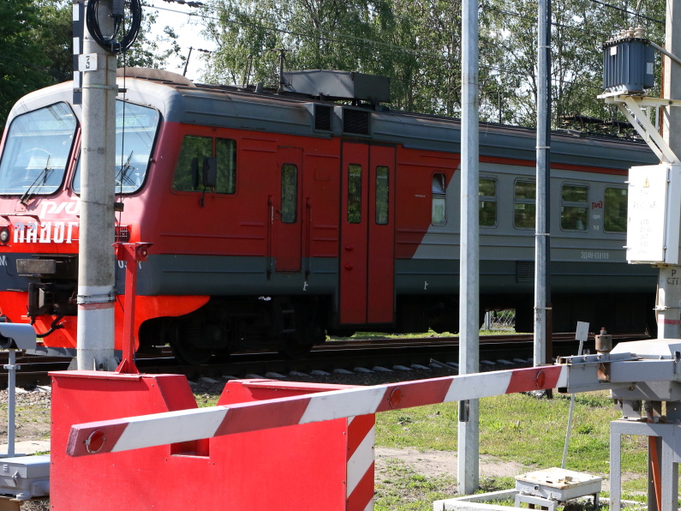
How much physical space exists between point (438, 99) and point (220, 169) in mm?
32346

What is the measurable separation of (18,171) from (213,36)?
94.6 feet

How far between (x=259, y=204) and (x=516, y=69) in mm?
32128

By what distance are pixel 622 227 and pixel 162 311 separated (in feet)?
30.9

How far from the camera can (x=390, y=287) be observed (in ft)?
54.7

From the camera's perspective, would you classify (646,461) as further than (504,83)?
No

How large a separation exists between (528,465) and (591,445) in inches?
44.2

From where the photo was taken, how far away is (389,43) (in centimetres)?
4340

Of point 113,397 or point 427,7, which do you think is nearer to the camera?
point 113,397

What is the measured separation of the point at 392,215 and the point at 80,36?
23.1ft

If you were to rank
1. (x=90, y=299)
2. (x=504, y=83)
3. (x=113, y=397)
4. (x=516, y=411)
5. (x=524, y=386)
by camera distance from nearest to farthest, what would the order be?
1. (x=524, y=386)
2. (x=113, y=397)
3. (x=90, y=299)
4. (x=516, y=411)
5. (x=504, y=83)

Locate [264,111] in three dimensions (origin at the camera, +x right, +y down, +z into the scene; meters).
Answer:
(-0.99, -1.87, 15.21)

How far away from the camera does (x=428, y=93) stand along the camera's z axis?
45793 mm

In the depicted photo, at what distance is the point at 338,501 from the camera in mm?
6645

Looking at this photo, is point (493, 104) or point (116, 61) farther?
point (493, 104)

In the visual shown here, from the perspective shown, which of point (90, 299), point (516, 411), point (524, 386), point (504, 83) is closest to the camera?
point (524, 386)

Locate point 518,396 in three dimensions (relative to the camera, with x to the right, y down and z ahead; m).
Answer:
(2.24, 1.77, 14.47)

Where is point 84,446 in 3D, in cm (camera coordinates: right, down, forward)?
(-103, 77, 469)

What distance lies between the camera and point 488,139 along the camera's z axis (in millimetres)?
17982

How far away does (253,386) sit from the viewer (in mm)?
7132

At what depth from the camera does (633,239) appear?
9.43m

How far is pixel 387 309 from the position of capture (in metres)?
16.7

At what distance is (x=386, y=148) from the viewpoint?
16584 mm
